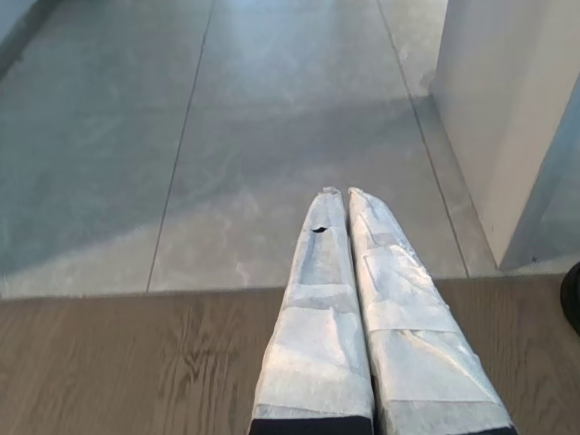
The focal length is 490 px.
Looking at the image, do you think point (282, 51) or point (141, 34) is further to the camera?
point (141, 34)

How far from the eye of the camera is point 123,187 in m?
1.16

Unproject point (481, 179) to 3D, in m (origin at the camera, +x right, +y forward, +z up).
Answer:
(0.398, 1.014, 0.079)

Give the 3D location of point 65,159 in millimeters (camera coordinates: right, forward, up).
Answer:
(-565, 1244, 146)

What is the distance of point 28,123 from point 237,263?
799 millimetres

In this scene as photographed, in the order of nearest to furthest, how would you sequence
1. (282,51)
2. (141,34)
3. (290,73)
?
(290,73) < (282,51) < (141,34)

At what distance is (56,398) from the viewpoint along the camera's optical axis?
80.2 centimetres

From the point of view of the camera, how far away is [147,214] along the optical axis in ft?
3.59

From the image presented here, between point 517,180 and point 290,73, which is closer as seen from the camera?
point 517,180

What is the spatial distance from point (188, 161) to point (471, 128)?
0.67 meters

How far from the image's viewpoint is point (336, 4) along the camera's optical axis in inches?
71.64

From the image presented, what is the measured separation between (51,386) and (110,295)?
190 millimetres

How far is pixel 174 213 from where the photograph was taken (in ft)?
3.58

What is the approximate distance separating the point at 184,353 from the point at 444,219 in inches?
23.44

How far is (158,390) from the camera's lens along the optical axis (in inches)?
31.64

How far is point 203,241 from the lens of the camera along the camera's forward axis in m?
1.03

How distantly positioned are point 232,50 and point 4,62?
0.71 m

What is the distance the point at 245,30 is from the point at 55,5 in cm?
78.9

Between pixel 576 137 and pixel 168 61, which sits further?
pixel 168 61

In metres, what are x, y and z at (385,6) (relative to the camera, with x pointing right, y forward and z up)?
(0.346, 1.792, 0.767)

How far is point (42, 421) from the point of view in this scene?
0.78 meters

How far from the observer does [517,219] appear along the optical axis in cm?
83.9

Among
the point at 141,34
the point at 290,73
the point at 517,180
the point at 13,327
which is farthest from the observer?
the point at 141,34
